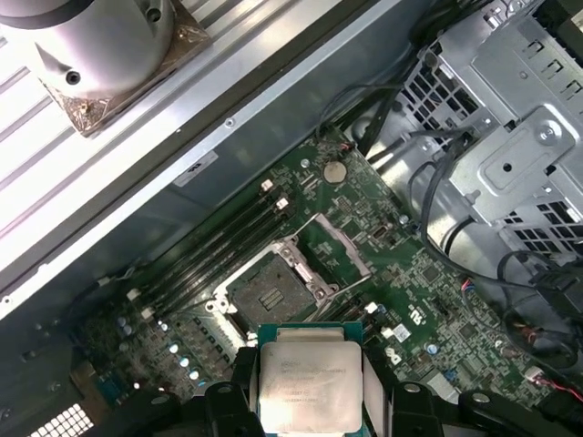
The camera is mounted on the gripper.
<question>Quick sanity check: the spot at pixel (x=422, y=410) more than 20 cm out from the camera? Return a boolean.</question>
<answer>false</answer>
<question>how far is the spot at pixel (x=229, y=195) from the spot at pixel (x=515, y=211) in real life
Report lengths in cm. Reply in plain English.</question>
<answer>The spot at pixel (x=515, y=211) and the spot at pixel (x=229, y=195) sit about 24.3 cm from each other.</answer>
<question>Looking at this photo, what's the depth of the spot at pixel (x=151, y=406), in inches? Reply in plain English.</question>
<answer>The spot at pixel (x=151, y=406) lies at roughly 4.0 in from the camera.</answer>
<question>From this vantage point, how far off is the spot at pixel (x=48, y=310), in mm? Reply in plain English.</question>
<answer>The spot at pixel (x=48, y=310) sits 244 mm from the camera.</answer>
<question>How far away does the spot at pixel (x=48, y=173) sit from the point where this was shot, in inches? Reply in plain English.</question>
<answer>Looking through the camera, the spot at pixel (x=48, y=173) is about 13.8 in away.</answer>
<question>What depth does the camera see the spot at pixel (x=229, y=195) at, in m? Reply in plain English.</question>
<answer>The spot at pixel (x=229, y=195) lies at roughly 0.318 m from the camera.</answer>
